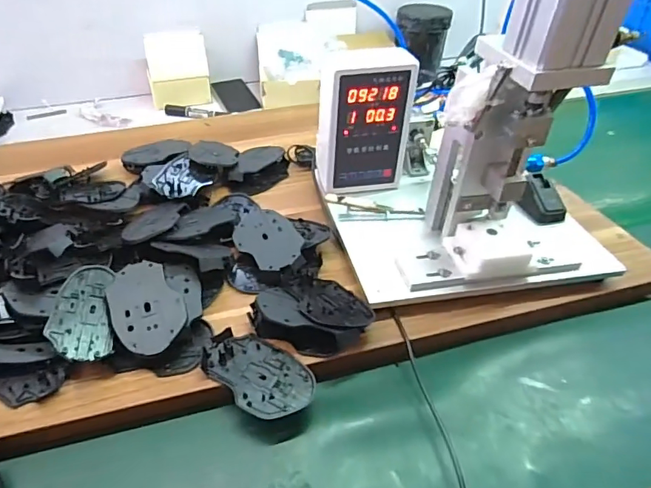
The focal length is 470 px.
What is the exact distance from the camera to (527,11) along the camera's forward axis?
413mm

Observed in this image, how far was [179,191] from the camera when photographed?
2.128 ft

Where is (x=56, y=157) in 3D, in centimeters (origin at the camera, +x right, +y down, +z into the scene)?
(-48.6, -15.5, 79.4)

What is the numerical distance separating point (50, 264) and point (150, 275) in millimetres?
127

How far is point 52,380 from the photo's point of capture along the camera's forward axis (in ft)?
1.439

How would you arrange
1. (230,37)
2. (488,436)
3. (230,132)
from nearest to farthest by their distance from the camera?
(488,436)
(230,132)
(230,37)

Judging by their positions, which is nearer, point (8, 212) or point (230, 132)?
point (8, 212)

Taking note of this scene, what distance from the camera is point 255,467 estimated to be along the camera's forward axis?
42.6 centimetres

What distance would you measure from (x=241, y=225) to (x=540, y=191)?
1.249 ft

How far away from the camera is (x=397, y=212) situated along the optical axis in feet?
2.109

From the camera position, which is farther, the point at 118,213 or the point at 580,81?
the point at 118,213

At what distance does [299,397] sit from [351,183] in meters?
0.317

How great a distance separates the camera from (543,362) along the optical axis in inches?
21.29

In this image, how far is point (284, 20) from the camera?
1034 mm

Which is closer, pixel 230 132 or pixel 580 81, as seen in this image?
pixel 580 81

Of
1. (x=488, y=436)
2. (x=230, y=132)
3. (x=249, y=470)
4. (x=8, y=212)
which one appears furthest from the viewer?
(x=230, y=132)

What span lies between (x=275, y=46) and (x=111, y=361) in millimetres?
811

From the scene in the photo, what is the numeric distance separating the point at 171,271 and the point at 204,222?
0.092 metres

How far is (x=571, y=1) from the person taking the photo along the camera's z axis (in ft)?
1.250

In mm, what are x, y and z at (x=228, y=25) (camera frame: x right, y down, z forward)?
(-219, -482, 1023)

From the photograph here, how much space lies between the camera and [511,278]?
1.812ft

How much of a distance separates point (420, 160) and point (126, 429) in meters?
0.526

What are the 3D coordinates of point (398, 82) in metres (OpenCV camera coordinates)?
(0.083, -0.195, 0.587)
